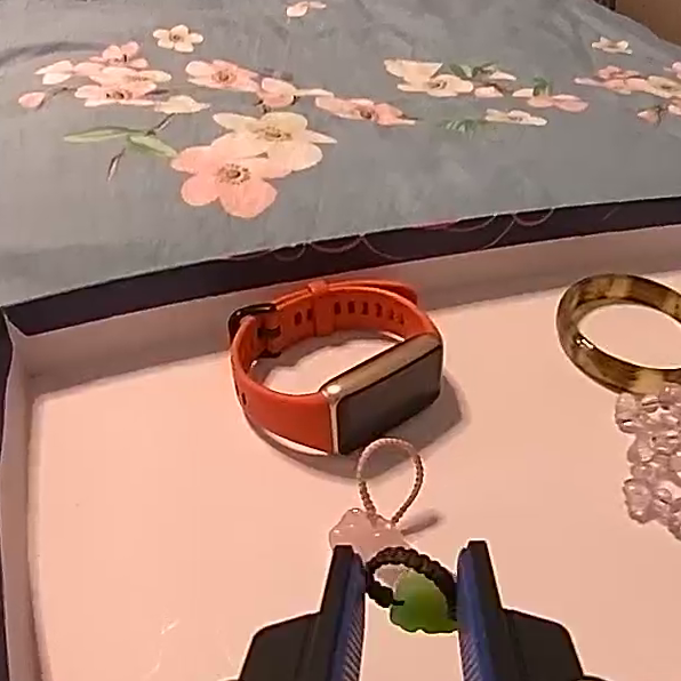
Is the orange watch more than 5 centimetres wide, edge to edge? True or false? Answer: true
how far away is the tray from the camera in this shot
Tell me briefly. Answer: That's 18.4 centimetres.
